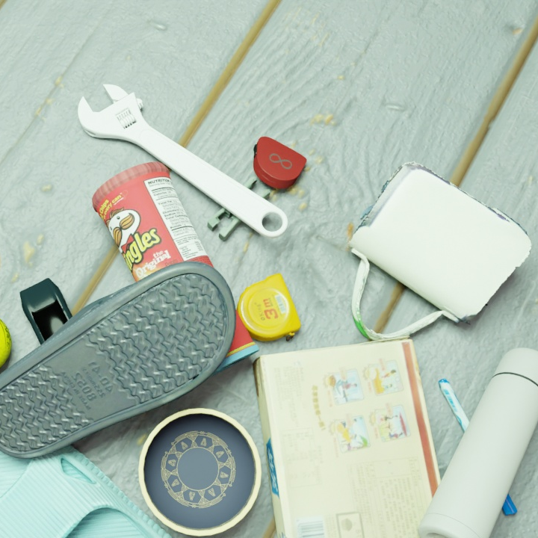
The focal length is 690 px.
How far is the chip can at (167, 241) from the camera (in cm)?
69.0
